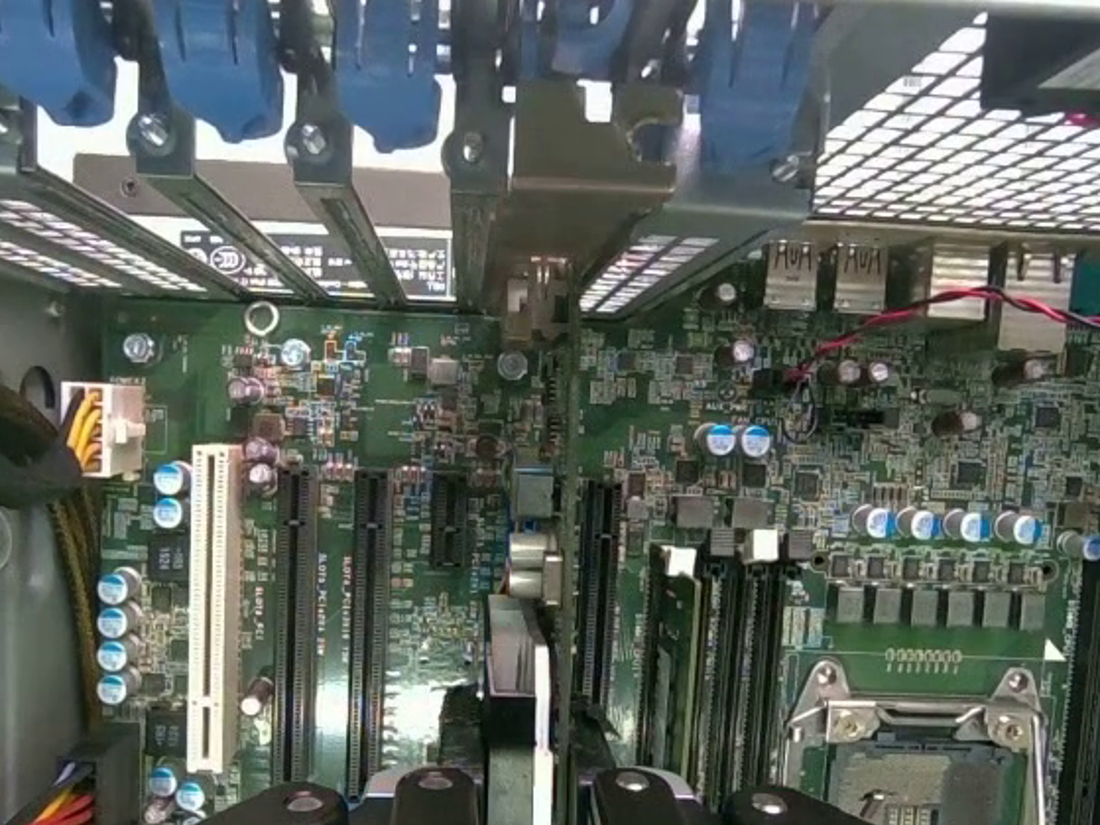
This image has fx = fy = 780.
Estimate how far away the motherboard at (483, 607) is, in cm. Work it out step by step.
True size: about 27.4 cm
Edges: (101, 631), (1089, 570)
Size in the image = sqrt((1089 - 101)^2 + (631 - 570)^2) = 990 px
Depth = focal length * true size / size in the image = 780 * 27.4 / 990 = 21.6 cm
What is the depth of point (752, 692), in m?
0.22
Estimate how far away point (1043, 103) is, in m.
0.08
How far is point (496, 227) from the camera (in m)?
0.12
